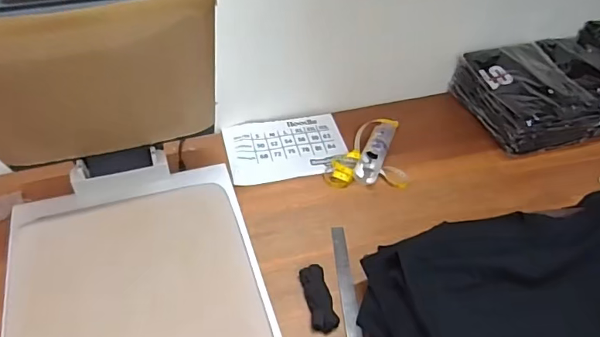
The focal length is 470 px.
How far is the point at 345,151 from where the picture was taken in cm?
116.6

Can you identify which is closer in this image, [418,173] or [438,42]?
[418,173]

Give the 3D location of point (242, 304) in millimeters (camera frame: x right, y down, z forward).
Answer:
(-94, 224, 773)

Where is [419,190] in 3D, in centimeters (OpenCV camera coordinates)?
(28.0, 5.2, 110.5)

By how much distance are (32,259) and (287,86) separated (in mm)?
706

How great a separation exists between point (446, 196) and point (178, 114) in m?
0.629

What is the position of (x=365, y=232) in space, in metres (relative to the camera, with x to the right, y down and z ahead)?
(0.139, 0.136, 1.006)

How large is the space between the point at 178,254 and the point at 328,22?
675 mm

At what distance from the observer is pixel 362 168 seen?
111.6 centimetres

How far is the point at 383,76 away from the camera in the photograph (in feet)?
4.197

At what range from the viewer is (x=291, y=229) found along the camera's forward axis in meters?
1.019

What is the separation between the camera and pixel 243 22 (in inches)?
45.58

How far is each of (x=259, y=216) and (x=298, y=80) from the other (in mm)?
389

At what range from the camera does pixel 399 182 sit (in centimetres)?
110.9

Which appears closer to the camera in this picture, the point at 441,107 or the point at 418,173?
the point at 418,173

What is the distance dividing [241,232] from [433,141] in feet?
1.964

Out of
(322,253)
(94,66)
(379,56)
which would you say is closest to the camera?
(94,66)

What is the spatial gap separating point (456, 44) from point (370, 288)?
80.9cm

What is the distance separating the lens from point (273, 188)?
110.3 cm

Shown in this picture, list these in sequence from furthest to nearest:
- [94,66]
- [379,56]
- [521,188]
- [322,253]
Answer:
[379,56]
[521,188]
[322,253]
[94,66]

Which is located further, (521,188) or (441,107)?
(441,107)

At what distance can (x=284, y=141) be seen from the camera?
120.1 cm

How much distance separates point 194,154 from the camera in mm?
1157
